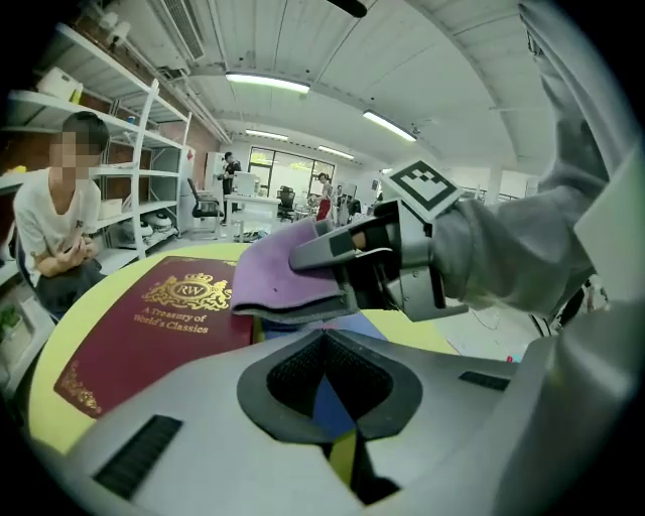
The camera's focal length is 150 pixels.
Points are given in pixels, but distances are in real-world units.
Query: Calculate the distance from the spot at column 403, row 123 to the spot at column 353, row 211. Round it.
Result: 10 feet
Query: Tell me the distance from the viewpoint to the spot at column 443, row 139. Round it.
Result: 8 feet
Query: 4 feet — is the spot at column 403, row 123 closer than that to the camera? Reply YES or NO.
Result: NO
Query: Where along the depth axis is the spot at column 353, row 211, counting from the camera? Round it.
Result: 16 feet
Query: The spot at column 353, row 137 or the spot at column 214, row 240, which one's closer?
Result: The spot at column 214, row 240
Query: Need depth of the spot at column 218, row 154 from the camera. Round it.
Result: 12 feet
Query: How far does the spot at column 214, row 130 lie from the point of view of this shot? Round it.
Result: 10 feet
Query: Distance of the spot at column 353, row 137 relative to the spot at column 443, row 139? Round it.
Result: 8 feet
